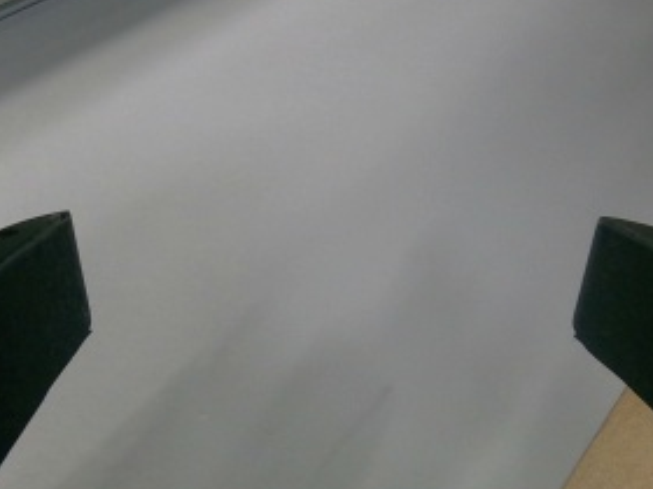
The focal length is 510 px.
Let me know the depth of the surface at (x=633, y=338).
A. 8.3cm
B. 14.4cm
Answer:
A. 8.3cm
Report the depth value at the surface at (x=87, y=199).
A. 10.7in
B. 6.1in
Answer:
B. 6.1in
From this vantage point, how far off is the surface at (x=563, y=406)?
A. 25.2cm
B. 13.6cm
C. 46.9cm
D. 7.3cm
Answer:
B. 13.6cm
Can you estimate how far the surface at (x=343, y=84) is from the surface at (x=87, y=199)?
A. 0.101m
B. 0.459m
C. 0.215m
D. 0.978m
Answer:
A. 0.101m
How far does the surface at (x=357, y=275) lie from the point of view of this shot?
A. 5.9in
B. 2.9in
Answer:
A. 5.9in
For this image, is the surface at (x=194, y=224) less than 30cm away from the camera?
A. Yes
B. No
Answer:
A. Yes
